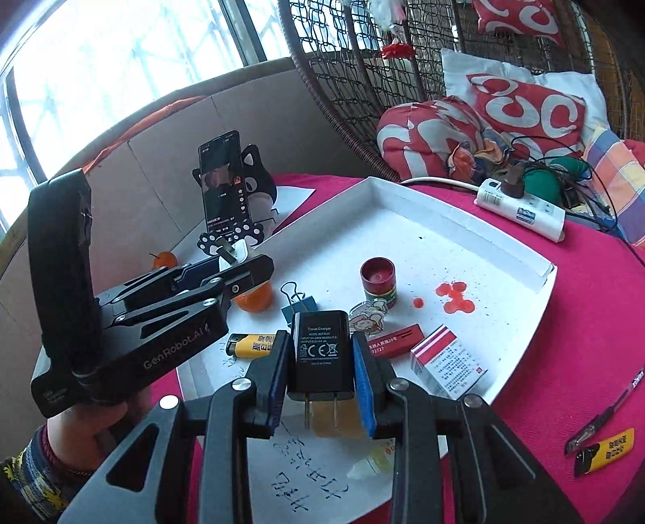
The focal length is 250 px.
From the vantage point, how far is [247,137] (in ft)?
1.576

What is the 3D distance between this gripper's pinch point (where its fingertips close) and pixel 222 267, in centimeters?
9.2

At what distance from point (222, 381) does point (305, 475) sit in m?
0.119

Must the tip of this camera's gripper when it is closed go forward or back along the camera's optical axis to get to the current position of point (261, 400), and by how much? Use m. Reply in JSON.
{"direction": "back", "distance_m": 0.057}

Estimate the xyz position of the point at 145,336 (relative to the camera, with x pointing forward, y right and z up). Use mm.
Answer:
(90, -80, -29)

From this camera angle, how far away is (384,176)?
380 mm

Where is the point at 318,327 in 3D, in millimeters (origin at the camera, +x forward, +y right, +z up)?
(116, -1, -26)

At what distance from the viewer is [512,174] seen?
0.218 meters

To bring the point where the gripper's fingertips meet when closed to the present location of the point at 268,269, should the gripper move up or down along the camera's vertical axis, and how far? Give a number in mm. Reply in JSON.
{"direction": "up", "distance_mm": 38}

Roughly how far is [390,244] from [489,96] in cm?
58.9

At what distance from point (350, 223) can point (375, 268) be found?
12.0 centimetres

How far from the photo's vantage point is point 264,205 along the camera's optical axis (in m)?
0.351

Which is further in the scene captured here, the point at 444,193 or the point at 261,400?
the point at 444,193

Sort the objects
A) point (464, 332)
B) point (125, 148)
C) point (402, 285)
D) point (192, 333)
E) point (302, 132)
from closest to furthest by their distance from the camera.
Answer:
1. point (192, 333)
2. point (464, 332)
3. point (402, 285)
4. point (125, 148)
5. point (302, 132)

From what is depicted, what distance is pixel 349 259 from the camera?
0.272 metres

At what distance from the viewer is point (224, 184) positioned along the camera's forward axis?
12.49 inches

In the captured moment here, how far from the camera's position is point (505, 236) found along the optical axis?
182 mm

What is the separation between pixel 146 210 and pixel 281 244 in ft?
0.974

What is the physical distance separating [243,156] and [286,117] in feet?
1.026

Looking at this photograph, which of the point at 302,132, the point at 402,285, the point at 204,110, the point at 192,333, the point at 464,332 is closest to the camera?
the point at 192,333

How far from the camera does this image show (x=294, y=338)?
4.48 inches

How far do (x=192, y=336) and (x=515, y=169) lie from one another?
359 mm

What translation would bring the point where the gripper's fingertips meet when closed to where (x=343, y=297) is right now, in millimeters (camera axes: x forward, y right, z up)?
(110, 22, 12)

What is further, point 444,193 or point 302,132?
point 302,132

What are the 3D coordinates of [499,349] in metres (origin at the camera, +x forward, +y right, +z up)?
(0.156, 0.145, -0.063)

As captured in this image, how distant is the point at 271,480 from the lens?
0.137m
